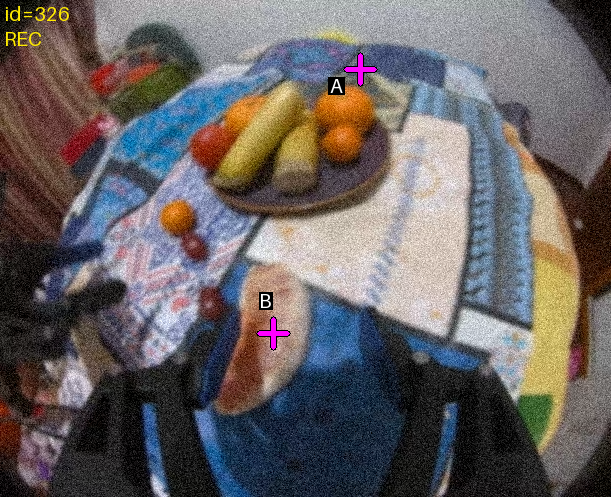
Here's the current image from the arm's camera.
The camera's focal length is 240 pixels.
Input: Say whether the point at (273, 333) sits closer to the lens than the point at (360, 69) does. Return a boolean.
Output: true
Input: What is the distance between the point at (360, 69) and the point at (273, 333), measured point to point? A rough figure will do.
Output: approx. 50 cm
